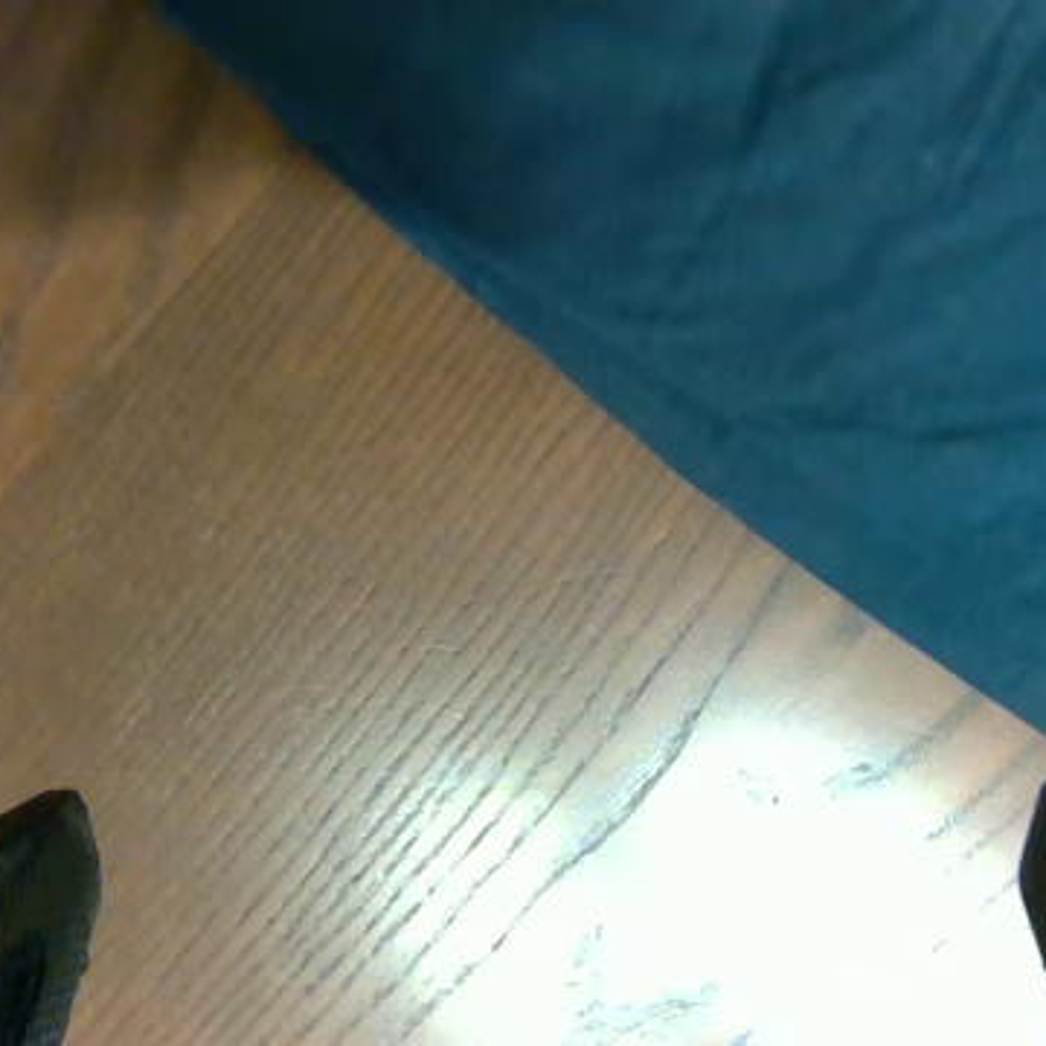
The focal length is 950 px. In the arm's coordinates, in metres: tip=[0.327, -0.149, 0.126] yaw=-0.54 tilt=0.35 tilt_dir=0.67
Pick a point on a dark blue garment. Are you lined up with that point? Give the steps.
Dark blue garment: at (1009, 274)
Going straight down, the gripper lands at: (485, 605)
Error right in the image: about 0.117 m
Error up in the image: about 0.077 m
Image right, in the arm's axes = (cos(yaw), sin(yaw)) = (cos(-0.54), sin(-0.54)) = (0.858, -0.514)
Image up, in the arm's axes = (-sin(yaw), cos(yaw)) = (0.514, 0.858)
Move = error right * image right + error up * image up = 0.117 * (0.858, -0.514) + 0.077 * (0.514, 0.858) = (0.140, 0.006) m
New position = tip + move = (0.327, -0.149) + (0.140, 0.006) = (0.467, -0.143) m
Length of the move = sqrt(0.140^2 + 0.006^2) = 0.140 m
Lined up (within 0.02 m)? 0.140 >= 0.02, so no
